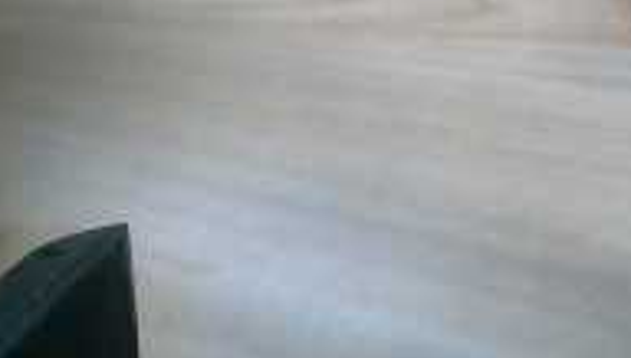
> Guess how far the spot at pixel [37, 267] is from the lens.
Approx. 8.6 centimetres.
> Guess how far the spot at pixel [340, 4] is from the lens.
Approx. 20.5 centimetres.
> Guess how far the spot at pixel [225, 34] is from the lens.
Approx. 20.7 centimetres.
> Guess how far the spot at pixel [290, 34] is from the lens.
Approx. 20.2 centimetres.
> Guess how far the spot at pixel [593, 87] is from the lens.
Approx. 16.9 centimetres.
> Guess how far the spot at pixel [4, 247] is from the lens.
Approx. 17.5 centimetres.
